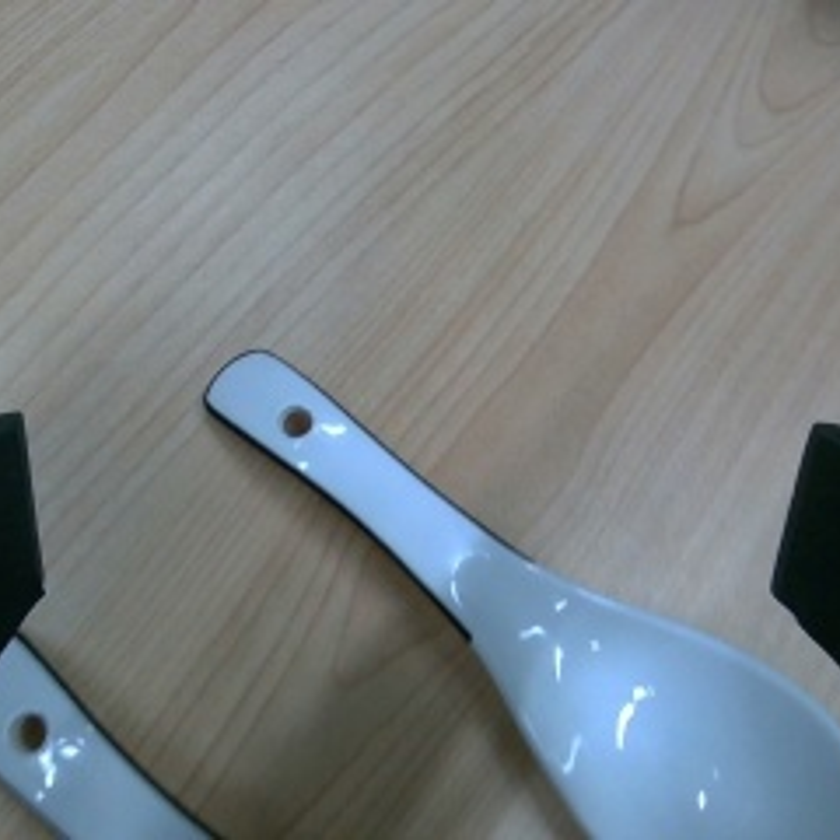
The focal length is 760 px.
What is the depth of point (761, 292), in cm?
17.1
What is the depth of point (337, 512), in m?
0.15
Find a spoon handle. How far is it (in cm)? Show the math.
Pixel: (267, 400)
Opposite edges: (228, 364), (457, 564)
Size in pixels = sqrt((457 - 228)^2 + (564 - 364)^2) = 304 px
Real size ≈ 5.9 cm
Distance from the camera = focal length * real size / size in pixels = 760 * 5.9 / 304 = 14.8 cm
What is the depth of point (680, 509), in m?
0.15
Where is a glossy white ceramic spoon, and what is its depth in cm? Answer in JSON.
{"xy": [687, 747], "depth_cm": 12.7}
